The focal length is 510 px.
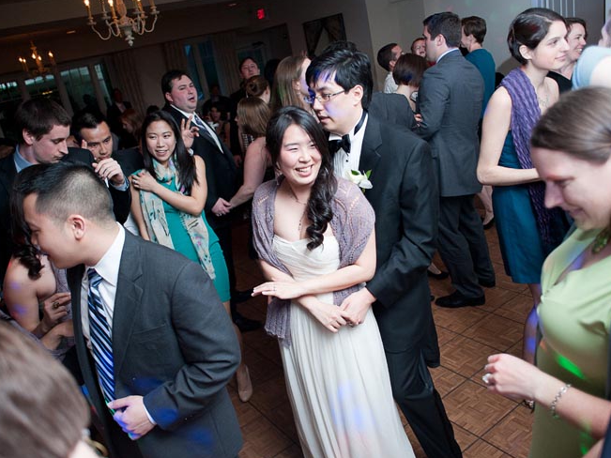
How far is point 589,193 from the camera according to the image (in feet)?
3.42

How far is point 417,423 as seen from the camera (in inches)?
76.8

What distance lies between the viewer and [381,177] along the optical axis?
1932 millimetres

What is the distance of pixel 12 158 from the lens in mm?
2516

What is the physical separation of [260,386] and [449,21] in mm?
2753

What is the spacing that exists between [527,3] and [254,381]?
20.7ft

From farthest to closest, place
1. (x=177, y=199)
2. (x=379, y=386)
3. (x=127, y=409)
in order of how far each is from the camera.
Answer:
(x=177, y=199) > (x=379, y=386) > (x=127, y=409)

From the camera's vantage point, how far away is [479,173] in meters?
2.44

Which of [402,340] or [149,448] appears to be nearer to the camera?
[149,448]

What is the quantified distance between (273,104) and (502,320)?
1970 millimetres

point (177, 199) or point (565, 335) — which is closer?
point (565, 335)

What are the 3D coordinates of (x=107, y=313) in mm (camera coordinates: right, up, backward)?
(-602, -258, -1518)

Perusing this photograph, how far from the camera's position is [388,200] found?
6.34ft

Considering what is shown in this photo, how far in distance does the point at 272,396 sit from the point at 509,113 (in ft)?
6.58

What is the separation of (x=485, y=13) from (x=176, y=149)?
20.7 ft

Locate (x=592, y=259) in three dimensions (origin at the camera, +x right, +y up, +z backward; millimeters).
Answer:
(624, -66, -1123)

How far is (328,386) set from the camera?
6.10ft

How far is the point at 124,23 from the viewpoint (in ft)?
17.6

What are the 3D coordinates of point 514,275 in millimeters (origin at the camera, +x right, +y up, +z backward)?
(1021, -227, -2510)

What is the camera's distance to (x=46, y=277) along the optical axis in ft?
6.66

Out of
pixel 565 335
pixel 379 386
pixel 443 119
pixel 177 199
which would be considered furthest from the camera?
pixel 443 119

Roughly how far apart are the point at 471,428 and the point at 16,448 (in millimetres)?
2262

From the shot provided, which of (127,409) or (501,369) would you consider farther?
(127,409)
